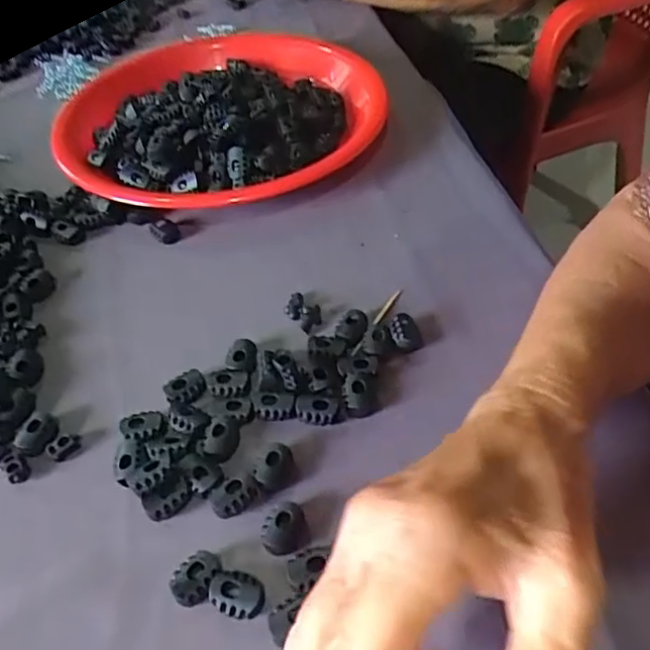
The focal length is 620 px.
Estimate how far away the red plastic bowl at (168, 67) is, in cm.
50.0
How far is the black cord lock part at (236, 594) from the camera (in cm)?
25.7
